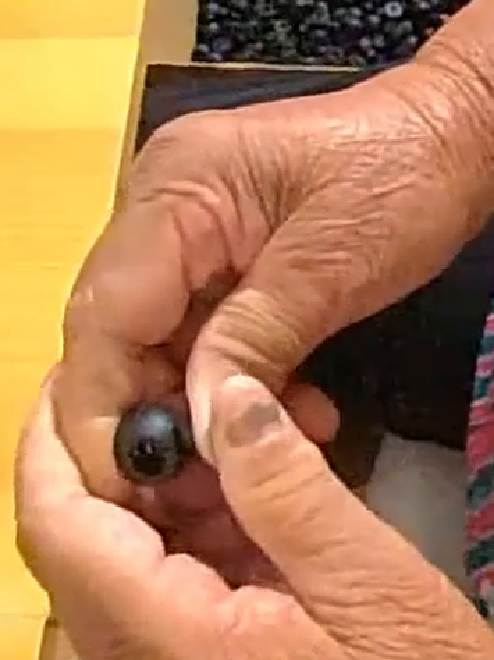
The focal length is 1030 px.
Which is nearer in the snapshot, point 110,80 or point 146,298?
point 146,298

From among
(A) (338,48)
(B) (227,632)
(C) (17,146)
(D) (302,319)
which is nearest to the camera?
(B) (227,632)

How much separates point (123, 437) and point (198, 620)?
0.154 feet

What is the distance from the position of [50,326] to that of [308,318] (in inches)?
7.48

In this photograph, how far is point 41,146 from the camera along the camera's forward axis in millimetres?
437

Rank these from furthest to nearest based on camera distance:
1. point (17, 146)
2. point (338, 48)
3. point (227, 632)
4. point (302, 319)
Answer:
point (338, 48)
point (17, 146)
point (302, 319)
point (227, 632)

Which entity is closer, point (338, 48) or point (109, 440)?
point (109, 440)

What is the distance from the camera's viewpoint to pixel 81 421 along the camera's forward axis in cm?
24.2

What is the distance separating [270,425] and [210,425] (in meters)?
0.013

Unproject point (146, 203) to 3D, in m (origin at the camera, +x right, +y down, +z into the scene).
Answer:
(-0.023, -0.029, 0.238)

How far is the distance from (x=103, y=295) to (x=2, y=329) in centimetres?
18.4

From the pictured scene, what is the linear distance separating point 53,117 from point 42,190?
3.4cm

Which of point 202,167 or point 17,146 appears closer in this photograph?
point 202,167

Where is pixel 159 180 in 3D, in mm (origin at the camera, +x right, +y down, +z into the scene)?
(-20, -35, 238)

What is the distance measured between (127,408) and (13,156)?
8.82 inches

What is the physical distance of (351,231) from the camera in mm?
237

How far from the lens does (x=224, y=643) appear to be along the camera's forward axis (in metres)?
0.216

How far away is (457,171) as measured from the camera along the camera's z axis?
24.8 centimetres

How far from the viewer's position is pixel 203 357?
24.0 cm

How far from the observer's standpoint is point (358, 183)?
0.238 meters

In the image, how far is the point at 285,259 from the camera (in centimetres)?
23.8

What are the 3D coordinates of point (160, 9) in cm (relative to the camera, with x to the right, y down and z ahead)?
(-7.2, -26.9, 85.4)

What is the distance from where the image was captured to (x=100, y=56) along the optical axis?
448mm
